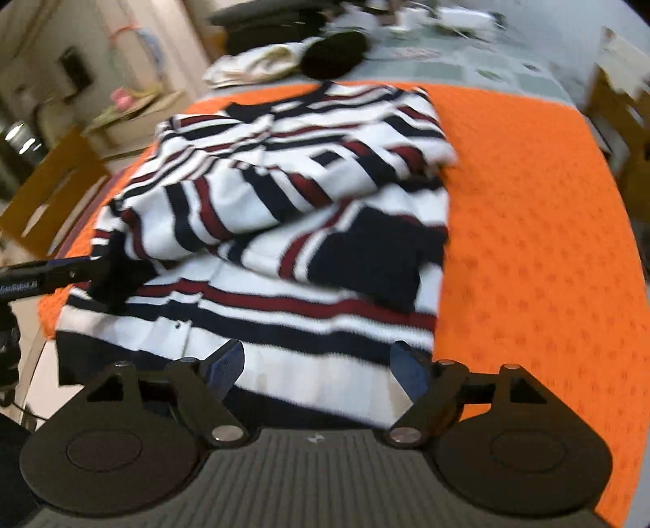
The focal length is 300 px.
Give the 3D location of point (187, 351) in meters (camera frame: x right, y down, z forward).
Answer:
(-0.107, 0.063, 0.225)

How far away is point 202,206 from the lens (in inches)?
9.84

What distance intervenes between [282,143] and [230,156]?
0.236 ft

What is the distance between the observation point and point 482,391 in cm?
7.7

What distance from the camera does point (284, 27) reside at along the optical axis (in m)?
0.495

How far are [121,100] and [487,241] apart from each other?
3400mm

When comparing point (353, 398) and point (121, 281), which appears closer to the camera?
point (353, 398)

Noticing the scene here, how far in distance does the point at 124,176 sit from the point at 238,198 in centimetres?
40.9

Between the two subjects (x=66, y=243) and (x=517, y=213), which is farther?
(x=66, y=243)

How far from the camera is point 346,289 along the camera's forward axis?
0.218 meters

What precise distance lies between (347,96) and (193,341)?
0.391 meters

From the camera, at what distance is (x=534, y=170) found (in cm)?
25.5

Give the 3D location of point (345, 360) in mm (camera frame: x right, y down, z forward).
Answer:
(17, 55, 189)

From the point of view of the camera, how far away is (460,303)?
0.206m

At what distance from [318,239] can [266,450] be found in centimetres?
19.4

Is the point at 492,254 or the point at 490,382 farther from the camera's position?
the point at 492,254

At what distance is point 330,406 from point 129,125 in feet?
11.265

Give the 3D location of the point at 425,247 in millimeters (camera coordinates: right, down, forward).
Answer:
(74, -18, 199)

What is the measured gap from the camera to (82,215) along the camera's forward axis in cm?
75.4

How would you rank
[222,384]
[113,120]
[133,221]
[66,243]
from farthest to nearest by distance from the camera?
[113,120] > [66,243] > [133,221] > [222,384]

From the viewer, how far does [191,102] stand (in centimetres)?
242.2

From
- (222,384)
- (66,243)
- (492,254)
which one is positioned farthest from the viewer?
(66,243)

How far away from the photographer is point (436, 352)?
0.192 meters
